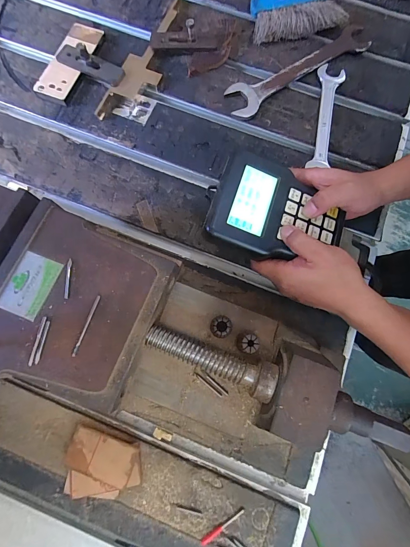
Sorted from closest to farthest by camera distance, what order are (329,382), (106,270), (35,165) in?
(329,382) → (106,270) → (35,165)

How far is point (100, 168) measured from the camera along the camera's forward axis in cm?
38.2

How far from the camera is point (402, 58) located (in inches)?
15.77

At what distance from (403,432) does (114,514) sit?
281mm

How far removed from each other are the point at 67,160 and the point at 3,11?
283 millimetres

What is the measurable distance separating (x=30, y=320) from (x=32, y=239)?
6.9cm

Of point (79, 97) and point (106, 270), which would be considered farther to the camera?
point (79, 97)

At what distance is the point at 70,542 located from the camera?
1.030 ft

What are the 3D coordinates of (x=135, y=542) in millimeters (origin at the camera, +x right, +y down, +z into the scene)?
(-66, 261, 307)

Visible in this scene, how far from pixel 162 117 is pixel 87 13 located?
230 mm

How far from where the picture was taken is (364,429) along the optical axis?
23.2 centimetres

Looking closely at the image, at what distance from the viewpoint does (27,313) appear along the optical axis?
9.61 inches

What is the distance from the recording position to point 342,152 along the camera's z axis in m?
0.374

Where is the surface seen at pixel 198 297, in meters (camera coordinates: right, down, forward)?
(-0.006, 0.022, 0.281)

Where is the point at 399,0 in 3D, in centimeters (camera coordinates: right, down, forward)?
(32.2, -45.2, 41.6)

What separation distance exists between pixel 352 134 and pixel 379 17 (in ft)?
0.774

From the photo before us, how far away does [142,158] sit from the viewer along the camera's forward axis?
0.387 metres

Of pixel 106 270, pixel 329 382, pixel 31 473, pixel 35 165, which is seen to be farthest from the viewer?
pixel 35 165

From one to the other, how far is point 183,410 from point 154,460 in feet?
0.318

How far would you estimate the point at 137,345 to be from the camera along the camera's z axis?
0.240m

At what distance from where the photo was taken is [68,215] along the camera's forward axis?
0.849 ft

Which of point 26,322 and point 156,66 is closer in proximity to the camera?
point 26,322

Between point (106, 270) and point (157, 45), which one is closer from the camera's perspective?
point (106, 270)
